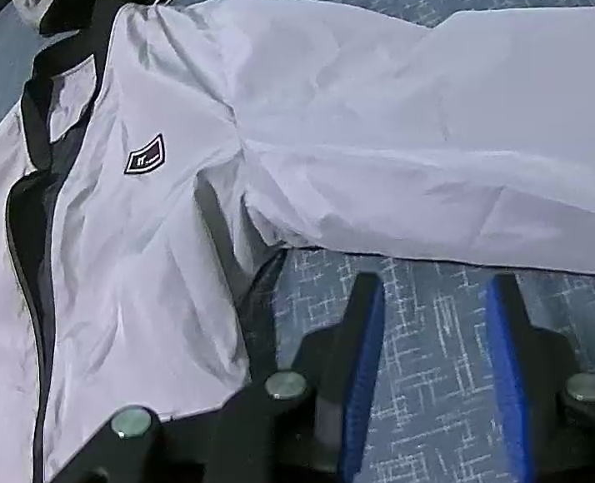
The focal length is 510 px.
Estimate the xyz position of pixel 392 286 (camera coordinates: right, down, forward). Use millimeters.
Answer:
(46, 22, 248)

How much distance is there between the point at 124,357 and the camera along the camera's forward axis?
308 mm

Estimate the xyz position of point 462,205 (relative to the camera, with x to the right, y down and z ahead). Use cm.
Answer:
(7.1, -1.5, 21.2)

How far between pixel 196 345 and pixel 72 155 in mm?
270

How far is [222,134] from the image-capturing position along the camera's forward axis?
1.074 feet

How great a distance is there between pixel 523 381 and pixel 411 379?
148mm

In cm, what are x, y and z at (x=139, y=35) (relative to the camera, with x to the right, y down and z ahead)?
(-15.1, -17.5, 42.3)

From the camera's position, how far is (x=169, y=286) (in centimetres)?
28.1

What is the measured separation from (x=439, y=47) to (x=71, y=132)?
0.364 metres

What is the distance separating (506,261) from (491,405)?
0.064 m

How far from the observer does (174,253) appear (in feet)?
0.935

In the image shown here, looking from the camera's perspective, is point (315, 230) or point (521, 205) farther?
point (315, 230)

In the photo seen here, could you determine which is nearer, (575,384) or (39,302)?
(575,384)

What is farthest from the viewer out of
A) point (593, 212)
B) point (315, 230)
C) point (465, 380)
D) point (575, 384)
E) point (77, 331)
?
point (77, 331)

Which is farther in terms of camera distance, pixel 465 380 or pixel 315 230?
pixel 315 230

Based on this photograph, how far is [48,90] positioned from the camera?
1.697 feet

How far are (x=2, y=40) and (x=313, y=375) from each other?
920mm

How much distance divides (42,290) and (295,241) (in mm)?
249

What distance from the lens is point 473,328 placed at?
21.9 cm

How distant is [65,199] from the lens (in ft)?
1.316

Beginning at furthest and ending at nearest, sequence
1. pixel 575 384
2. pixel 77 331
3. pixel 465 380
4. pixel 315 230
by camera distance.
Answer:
pixel 77 331 > pixel 315 230 > pixel 465 380 > pixel 575 384

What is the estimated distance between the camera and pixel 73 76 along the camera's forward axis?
51.1cm

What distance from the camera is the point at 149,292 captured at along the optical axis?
0.287 m
